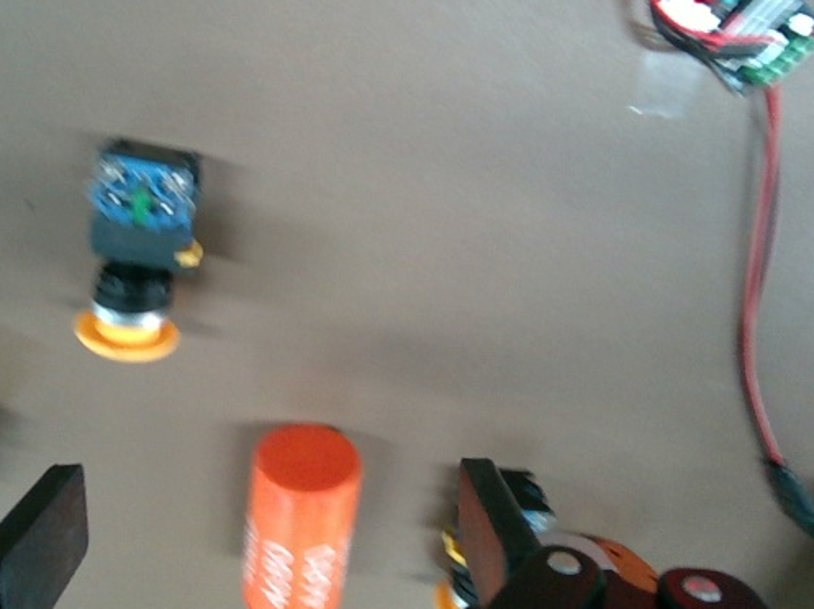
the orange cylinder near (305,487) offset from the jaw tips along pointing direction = 9.0 cm
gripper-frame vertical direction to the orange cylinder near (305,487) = down
